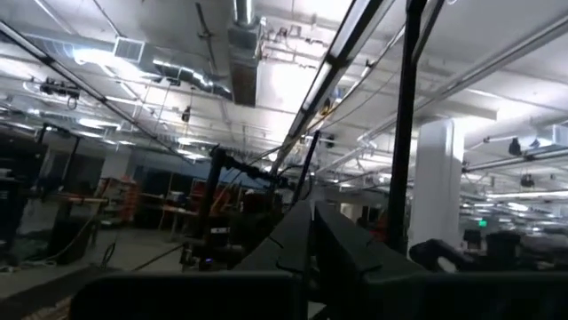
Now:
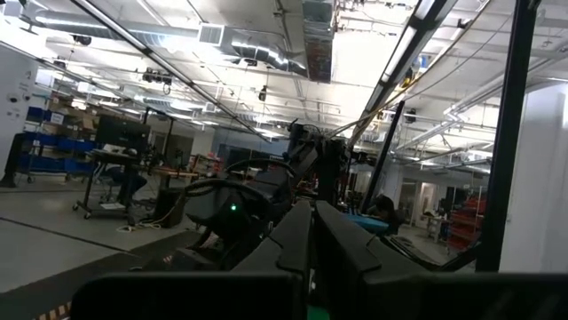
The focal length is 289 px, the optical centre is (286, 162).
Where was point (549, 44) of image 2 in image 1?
[433, 86]
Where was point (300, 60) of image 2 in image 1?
[225, 83]
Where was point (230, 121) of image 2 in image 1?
[149, 141]
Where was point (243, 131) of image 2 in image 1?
[164, 152]
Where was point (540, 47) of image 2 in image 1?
[427, 89]
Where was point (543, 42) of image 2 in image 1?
[429, 85]
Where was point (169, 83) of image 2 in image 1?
[75, 97]
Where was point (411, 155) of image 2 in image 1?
[331, 177]
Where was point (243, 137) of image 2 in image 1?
[163, 158]
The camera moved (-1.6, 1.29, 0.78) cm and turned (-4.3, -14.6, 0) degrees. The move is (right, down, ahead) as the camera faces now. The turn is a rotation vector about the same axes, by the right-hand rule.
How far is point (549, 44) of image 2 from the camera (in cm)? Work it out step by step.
In image 1: (433, 86)
Lens distortion: small
Without the rotation = (433, 86) rotated by (4.3, 14.6, 0) degrees = (548, 45)
Parallax in x = 548 - 549 = -1 px, too small to triangulate
Estimated depth ≈ 222.2 cm
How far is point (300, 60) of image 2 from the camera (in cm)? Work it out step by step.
In image 1: (225, 83)
Lens distortion: small
Without the rotation = (225, 83) rotated by (4.3, 14.6, 0) degrees = (299, 61)
Parallax in x = 299 - 300 = -1 px, too small to triangulate
Estimated depth ≈ 334.0 cm
